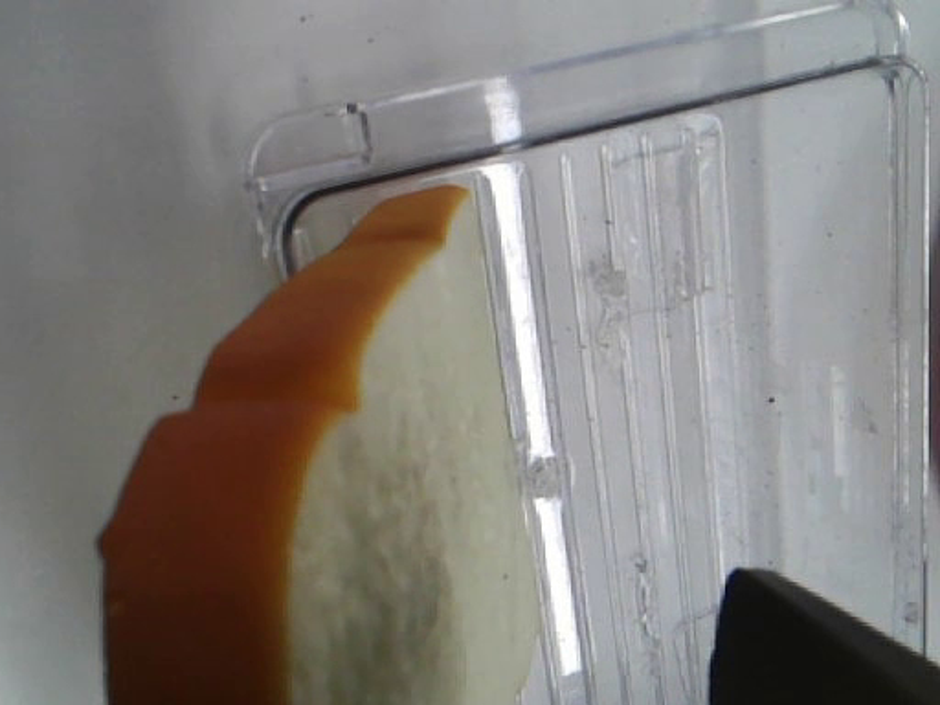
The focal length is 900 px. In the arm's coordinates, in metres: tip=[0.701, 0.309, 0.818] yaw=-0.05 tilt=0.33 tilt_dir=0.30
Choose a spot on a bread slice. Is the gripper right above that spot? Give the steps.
Bread slice: at (322, 579)
Where the gripper would land: (348, 638)
Gap right in the picture ≈ -0.012 m
Gap up in the picture ≈ 0.021 m
Picture right, in the arm's axes = (cos(yaw), sin(yaw)) = (cos(-0.05), sin(-0.05)) = (0.999, -0.050)
Picture up, in the arm's axes = (-sin(yaw), cos(yaw)) = (0.050, 0.999)
Move = gap right × picture right + gap up × picture up = -0.012 × (0.999, -0.050) + 0.021 × (0.050, 0.999) = (-0.011, 0.022) m
Target = tip + move = (0.701, 0.309) + (-0.011, 0.022) = (0.690, 0.331) m
Length of the move = √((-0.011)² + 0.022²) = 0.025 m
Lined up (within 0.02 m)? 0.025 ≥ 0.02, so no
